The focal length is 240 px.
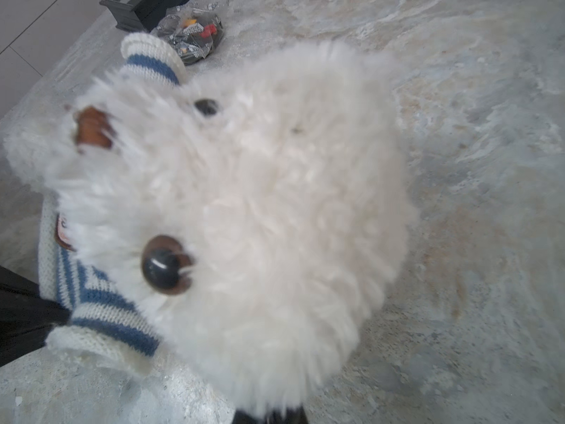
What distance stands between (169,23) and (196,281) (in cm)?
40.7

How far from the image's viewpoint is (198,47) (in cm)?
30.5

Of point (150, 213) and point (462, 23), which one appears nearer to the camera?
point (150, 213)

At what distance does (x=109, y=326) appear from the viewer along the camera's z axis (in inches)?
4.30

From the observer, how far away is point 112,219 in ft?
0.208

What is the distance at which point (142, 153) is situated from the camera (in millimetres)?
63

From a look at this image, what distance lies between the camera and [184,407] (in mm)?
151

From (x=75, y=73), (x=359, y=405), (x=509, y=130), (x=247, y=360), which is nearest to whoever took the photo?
(x=247, y=360)

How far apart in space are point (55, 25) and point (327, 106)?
0.747 m

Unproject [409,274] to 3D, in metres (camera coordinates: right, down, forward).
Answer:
(0.083, 0.039, 0.163)

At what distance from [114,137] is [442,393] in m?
0.188

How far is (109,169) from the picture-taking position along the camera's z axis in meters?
0.062

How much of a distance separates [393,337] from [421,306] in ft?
0.084

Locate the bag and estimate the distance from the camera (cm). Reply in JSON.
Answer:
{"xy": [190, 33], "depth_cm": 29.6}

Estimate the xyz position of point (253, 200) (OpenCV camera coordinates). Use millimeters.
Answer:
(-8, -2, 61)

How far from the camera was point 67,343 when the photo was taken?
10.5cm

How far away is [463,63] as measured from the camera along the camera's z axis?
0.759 ft

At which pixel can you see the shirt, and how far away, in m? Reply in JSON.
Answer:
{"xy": [102, 305], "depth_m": 0.113}

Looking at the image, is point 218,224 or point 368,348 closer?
point 218,224
